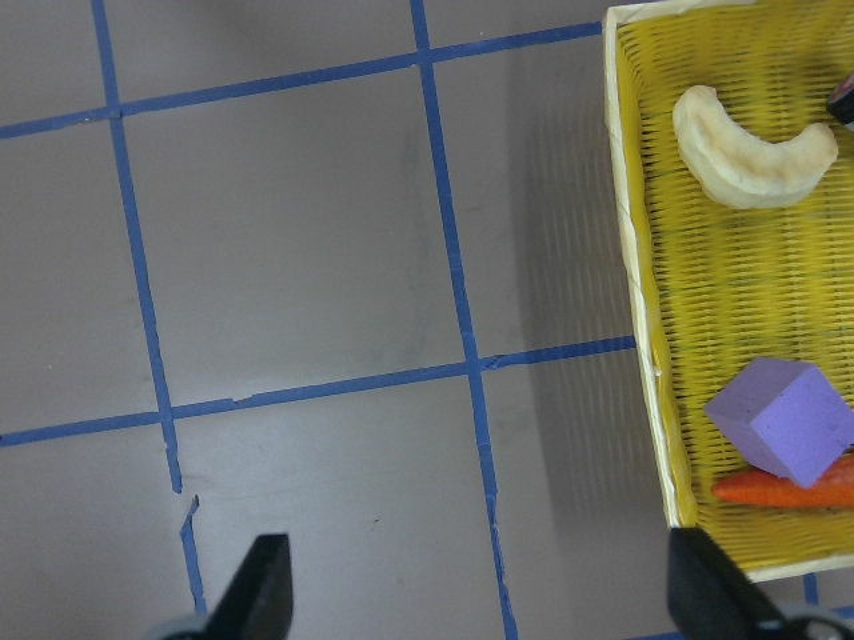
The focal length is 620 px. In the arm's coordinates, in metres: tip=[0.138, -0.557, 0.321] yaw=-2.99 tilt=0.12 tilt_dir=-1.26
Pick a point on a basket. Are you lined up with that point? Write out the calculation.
Basket: at (734, 287)
Going straight down, the gripper lands at: (457, 400)
Gap right in the image ≈ 0.208 m
Gap up in the image ≈ 0.083 m
Image right, in the arm's axes = (cos(yaw), sin(yaw)) = (cos(-2.99), sin(-2.99)) = (-0.989, -0.151)
Image up, in the arm's axes = (-sin(yaw), cos(yaw)) = (0.151, -0.989)
Move = gap right * image right + gap up * image up = 0.208 * (-0.989, -0.151) + 0.083 * (0.151, -0.989) = (-0.193, -0.113) m
New position = tip + move = (0.138, -0.557) + (-0.193, -0.113) = (-0.055, -0.670) m
Distance to move = sqrt((-0.193)^2 + (-0.113)^2) = 0.224 m
Lined up (within 0.02 m)? 0.224 >= 0.02, so no
